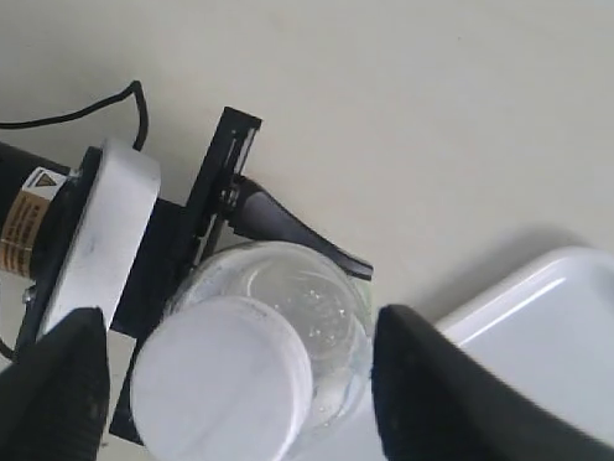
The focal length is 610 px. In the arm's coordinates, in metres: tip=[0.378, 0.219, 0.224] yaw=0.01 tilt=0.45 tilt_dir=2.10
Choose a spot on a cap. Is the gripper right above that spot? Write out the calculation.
Cap: at (219, 392)
Going straight down, the gripper lands at: (254, 340)
Offset right in the picture ≈ -0.007 m
Offset up in the picture ≈ -0.012 m
Picture right, in the arm's axes = (cos(yaw), sin(yaw)) = (cos(0.01), sin(0.01)) = (1.000, 0.010)
Picture up, in the arm's axes = (-sin(yaw), cos(yaw)) = (-0.010, 1.000)
Move = offset right · picture right + offset up · picture up = -0.007 · (1.000, 0.010) + (-0.012) · (-0.010, 1.000) = (-0.007, -0.012) m
Target = tip + move = (0.378, 0.219) + (-0.007, -0.012) = (0.371, 0.207) m
Length of the move = √((-0.007)² + (-0.012)²) = 0.014 m
Lined up (within 0.02 m)? 0.014 < 0.02, so yes
